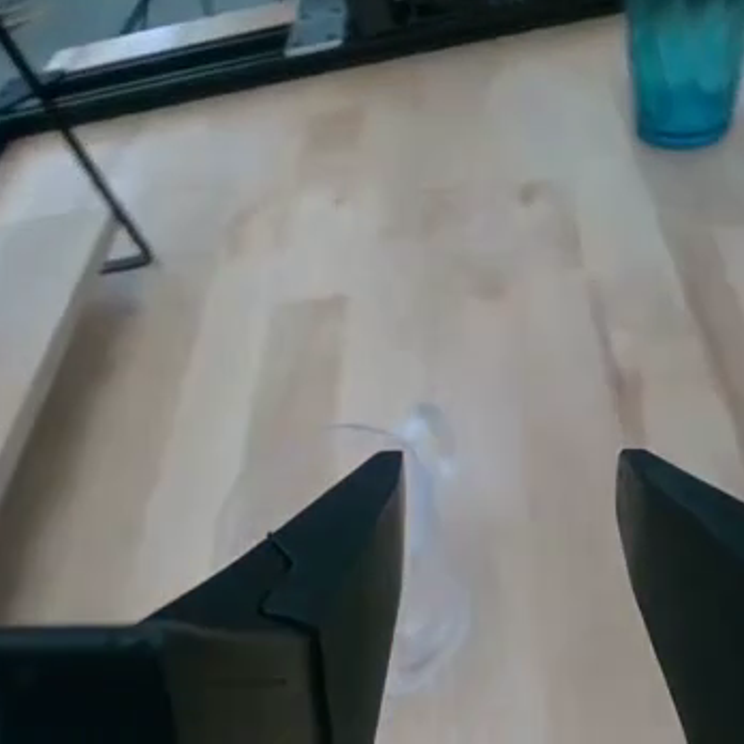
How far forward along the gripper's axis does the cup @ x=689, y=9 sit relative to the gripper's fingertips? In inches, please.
12.5 inches
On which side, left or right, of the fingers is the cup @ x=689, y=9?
Right
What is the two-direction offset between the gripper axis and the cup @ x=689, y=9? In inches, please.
Right by 4.6 inches / up by 4.3 inches
